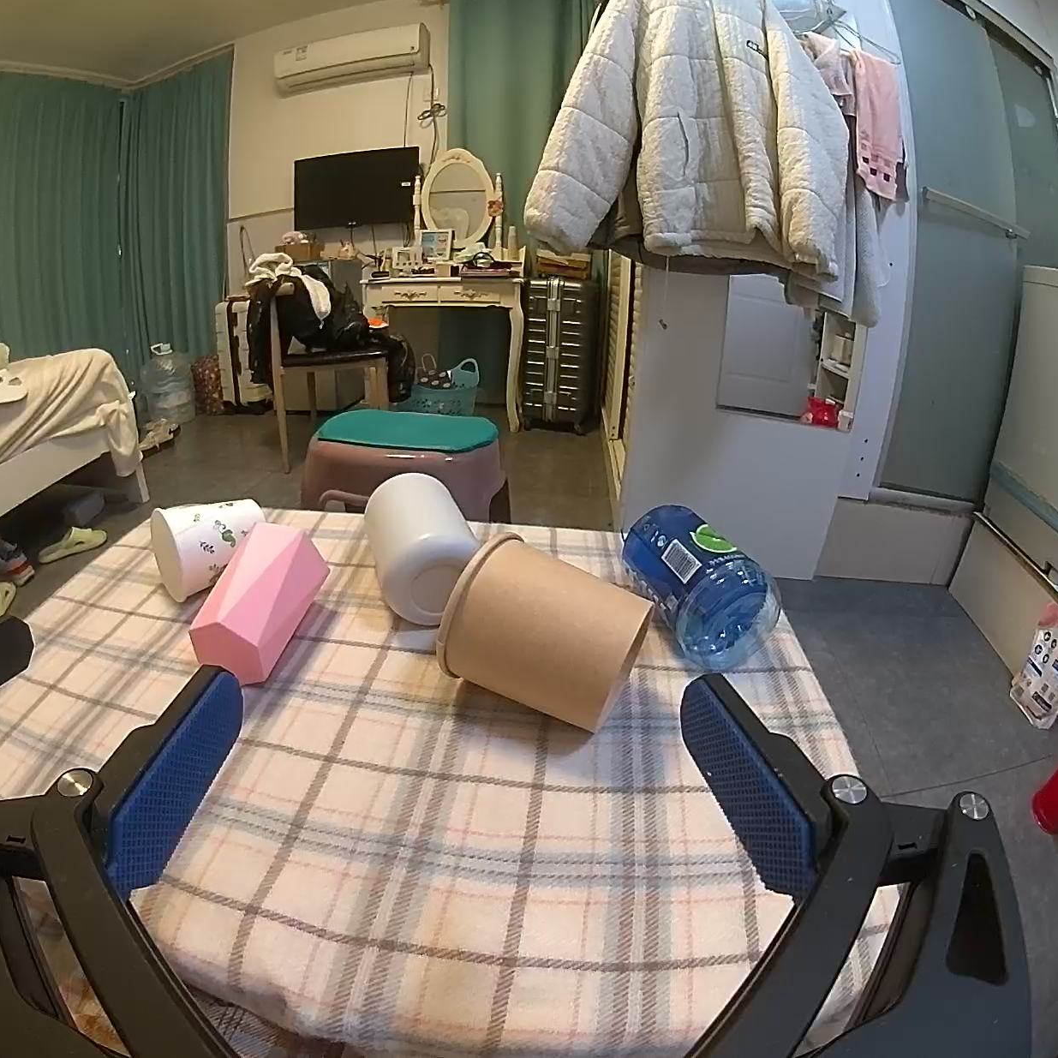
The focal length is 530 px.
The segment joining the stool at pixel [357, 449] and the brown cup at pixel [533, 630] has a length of 63 cm.
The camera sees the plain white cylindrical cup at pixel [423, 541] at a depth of 32 cm.
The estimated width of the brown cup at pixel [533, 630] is 9 cm.
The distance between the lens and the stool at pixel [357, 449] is 82 cm.
